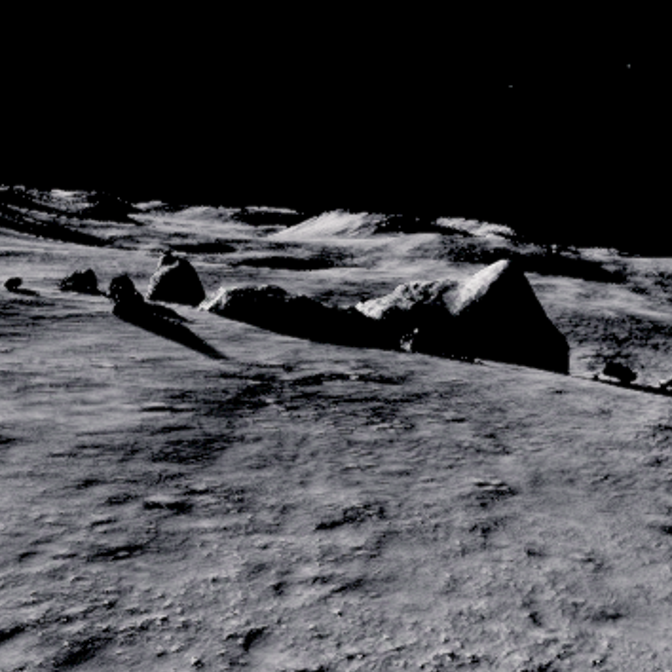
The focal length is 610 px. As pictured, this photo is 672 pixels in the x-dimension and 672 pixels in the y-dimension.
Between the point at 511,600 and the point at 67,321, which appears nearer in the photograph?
the point at 511,600

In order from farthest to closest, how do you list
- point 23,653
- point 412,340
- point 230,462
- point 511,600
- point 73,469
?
point 412,340 → point 230,462 → point 73,469 → point 511,600 → point 23,653

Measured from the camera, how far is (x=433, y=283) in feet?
135

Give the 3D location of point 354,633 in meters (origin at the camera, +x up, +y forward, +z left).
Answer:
(-4.37, 8.58, -0.26)

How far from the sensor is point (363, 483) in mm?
13975

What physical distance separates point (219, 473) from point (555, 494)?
812cm

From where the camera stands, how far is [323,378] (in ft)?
73.6

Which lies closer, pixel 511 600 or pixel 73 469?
pixel 511 600

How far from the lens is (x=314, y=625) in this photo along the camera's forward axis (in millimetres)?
8659

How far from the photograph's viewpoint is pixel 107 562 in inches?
380

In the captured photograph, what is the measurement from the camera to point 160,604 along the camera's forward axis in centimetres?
874

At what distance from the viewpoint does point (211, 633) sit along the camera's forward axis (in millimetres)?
8242

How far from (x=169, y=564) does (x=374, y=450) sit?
7.37 metres

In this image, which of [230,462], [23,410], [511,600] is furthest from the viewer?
[23,410]

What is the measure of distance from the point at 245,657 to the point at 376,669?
176cm

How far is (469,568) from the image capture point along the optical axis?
423 inches

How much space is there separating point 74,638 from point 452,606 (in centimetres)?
563

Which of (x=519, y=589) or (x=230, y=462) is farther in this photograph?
(x=230, y=462)

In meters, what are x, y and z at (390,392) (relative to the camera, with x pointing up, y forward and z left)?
(-2.14, 21.84, -1.95)

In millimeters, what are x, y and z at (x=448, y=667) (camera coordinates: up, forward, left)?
(-4601, 8082, -1555)

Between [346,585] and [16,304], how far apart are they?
22898 mm

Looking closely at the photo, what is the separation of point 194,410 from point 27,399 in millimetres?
4462

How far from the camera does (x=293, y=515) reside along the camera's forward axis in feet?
39.4
